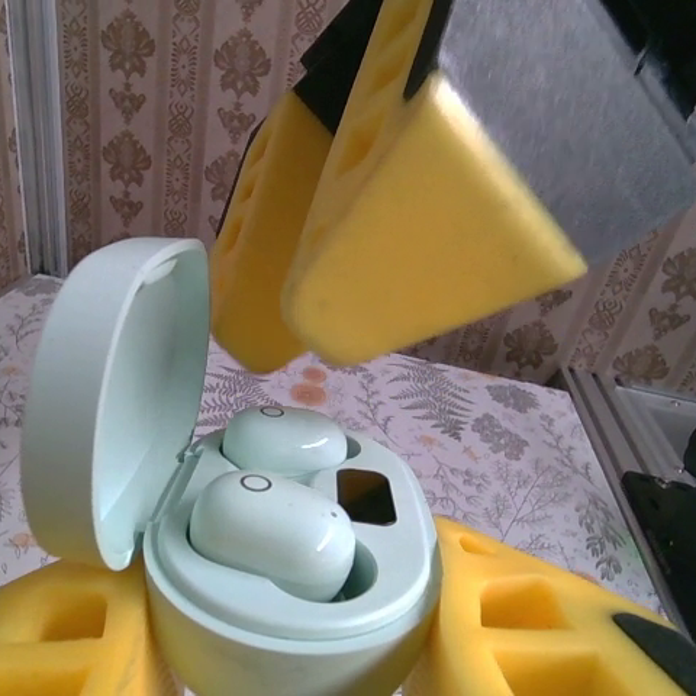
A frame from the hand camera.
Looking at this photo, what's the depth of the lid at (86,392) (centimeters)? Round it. approx. 6 cm
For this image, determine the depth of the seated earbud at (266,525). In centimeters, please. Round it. approx. 7 cm
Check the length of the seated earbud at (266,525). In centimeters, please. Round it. approx. 2 cm
